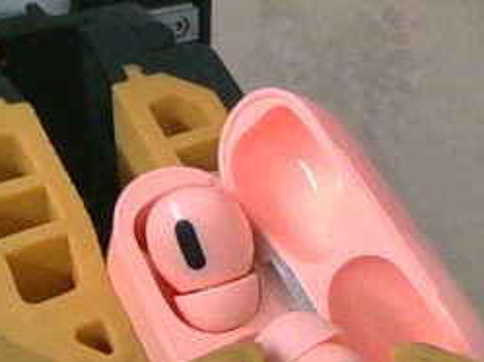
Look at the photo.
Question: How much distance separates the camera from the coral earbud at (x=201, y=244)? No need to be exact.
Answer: Estimated at 11 cm.

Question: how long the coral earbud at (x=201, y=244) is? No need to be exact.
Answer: 2 cm or so.

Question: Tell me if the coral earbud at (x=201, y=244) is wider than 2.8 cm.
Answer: no

